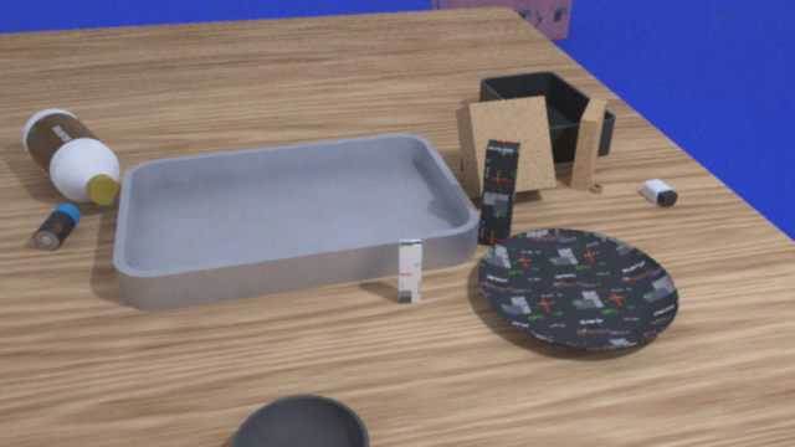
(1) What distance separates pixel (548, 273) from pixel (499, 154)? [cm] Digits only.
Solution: 12.2
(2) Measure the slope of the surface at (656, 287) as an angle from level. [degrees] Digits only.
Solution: 26
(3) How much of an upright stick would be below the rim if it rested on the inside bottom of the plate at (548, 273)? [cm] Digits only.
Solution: 1.4
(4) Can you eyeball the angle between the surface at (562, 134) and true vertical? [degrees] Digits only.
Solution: 1
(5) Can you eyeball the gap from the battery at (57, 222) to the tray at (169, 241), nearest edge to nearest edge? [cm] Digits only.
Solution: 4.5
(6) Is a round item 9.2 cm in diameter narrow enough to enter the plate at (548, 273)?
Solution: Yes.
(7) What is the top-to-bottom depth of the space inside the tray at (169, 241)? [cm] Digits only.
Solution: 2.9
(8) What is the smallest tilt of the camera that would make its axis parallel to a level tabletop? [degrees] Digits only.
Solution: 32
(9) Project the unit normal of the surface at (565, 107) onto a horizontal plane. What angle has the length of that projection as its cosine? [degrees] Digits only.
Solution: 1
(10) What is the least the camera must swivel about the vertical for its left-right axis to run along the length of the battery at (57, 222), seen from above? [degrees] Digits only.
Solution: 88
